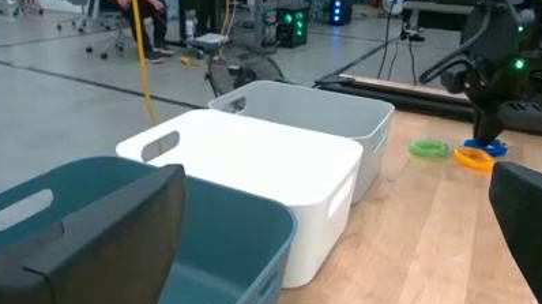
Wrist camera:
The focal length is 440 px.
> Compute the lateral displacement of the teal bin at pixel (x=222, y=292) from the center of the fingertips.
Left 6.4 centimetres
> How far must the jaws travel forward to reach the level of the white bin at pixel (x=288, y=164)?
~30.5 centimetres
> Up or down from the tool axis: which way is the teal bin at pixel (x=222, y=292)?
Down
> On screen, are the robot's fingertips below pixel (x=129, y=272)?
No
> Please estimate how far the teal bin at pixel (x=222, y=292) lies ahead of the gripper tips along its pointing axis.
~16.4 centimetres
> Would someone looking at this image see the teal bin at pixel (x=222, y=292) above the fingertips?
No
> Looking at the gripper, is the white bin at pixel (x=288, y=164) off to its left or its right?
Left
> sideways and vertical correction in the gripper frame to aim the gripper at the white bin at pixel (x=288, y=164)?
Left 1.7 centimetres / down 15.8 centimetres
